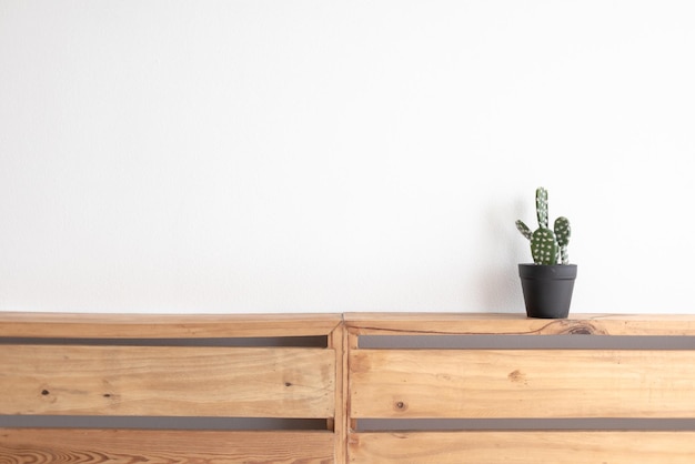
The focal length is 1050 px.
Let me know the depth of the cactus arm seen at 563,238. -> Estimated at 1.46 meters.
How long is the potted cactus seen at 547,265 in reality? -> Roughly 0.18 meters.
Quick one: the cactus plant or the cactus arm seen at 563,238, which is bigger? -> It's the cactus plant.
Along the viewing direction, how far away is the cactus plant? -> Around 1.43 meters.
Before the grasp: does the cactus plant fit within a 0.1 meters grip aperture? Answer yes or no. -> yes
